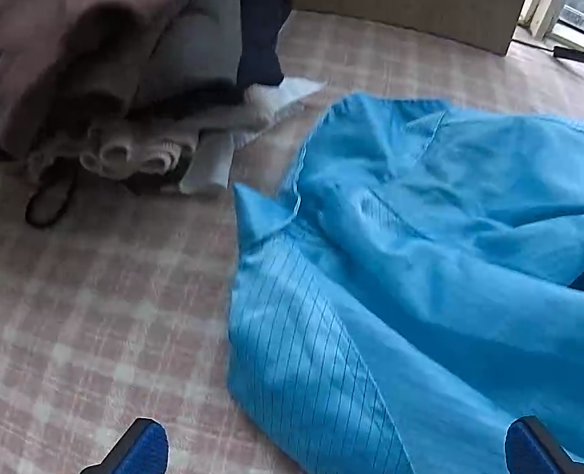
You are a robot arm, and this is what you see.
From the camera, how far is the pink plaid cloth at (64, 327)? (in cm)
approx. 20.7cm
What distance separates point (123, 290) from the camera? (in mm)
approx. 220mm
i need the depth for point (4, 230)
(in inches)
approx. 9.6in
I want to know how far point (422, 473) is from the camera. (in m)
approx. 0.144m
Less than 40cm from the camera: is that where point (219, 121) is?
yes
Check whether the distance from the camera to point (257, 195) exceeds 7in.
yes
